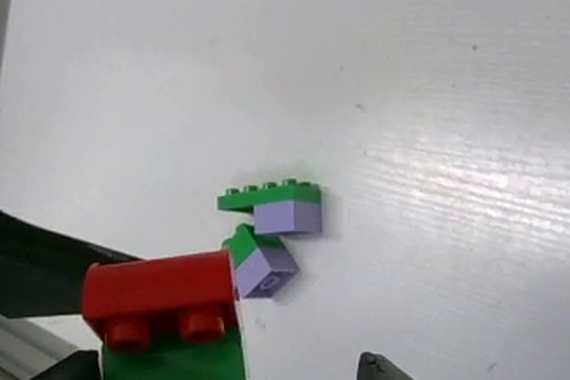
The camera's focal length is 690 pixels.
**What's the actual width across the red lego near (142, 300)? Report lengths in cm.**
Probably around 1.6 centimetres.

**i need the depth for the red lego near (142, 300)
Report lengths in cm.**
About 14.6 centimetres from the camera.

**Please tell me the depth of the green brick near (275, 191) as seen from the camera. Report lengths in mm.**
It's about 440 millimetres away.

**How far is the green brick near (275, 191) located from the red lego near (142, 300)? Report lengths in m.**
It's about 0.303 metres.

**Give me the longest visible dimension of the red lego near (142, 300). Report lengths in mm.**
About 33 millimetres.

